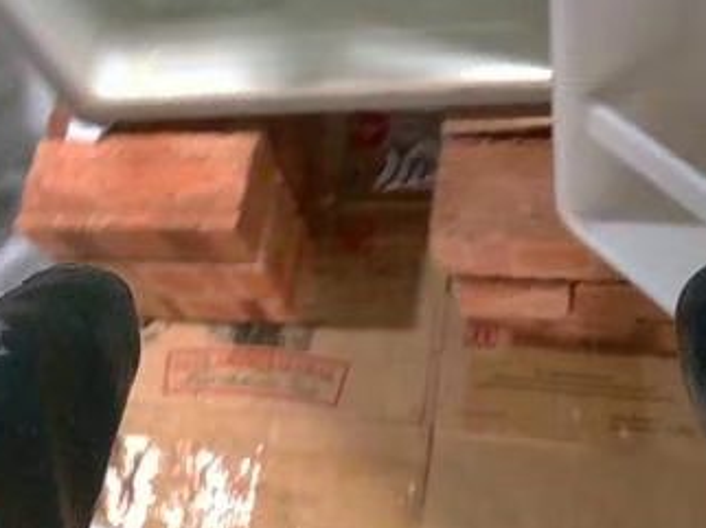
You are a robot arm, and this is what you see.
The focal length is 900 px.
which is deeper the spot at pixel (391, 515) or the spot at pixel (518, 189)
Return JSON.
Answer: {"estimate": "spot at pixel (391, 515)"}
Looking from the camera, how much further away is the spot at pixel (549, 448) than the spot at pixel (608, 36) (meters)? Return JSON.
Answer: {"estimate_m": 0.352}
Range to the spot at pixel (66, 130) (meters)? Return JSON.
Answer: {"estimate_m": 0.778}
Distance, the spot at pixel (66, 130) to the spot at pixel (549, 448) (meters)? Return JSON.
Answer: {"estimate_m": 0.499}
